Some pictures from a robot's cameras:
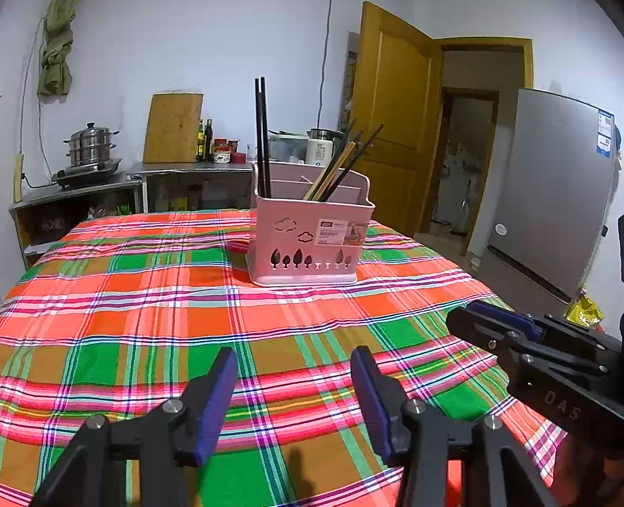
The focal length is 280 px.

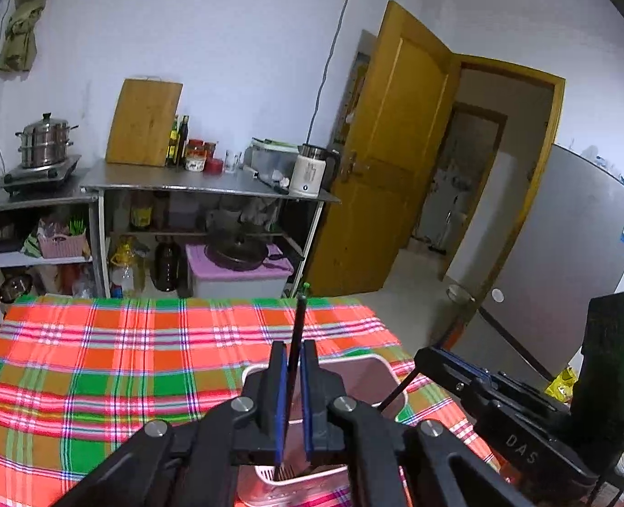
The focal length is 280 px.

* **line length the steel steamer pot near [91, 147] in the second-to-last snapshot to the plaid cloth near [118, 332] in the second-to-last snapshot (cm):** 127.9
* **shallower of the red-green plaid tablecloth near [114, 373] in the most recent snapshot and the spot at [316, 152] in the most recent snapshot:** red-green plaid tablecloth near [114, 373] in the most recent snapshot
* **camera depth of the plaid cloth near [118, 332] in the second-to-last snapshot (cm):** 20.0
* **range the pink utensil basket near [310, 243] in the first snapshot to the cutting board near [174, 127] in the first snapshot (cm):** 146.0
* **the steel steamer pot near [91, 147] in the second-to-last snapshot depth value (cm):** 92.7
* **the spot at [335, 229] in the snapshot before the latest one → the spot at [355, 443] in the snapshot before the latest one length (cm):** 23.6
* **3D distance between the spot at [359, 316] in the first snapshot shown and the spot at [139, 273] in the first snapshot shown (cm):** 27.4
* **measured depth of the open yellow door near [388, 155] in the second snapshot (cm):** 155.3
